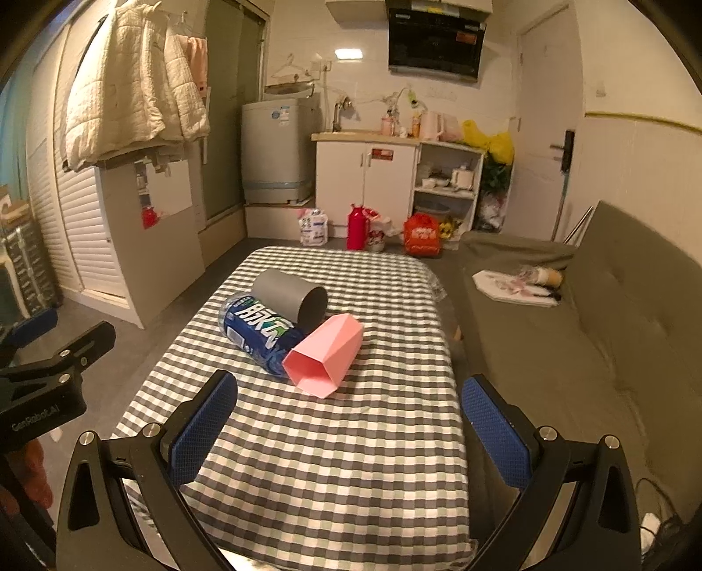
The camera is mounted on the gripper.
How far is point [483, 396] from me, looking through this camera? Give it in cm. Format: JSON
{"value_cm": 8.6}
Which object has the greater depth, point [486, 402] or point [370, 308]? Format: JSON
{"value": "point [370, 308]"}
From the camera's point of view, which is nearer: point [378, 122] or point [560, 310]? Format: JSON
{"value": "point [560, 310]"}
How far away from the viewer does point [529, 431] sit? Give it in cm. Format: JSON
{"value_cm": 6.3}
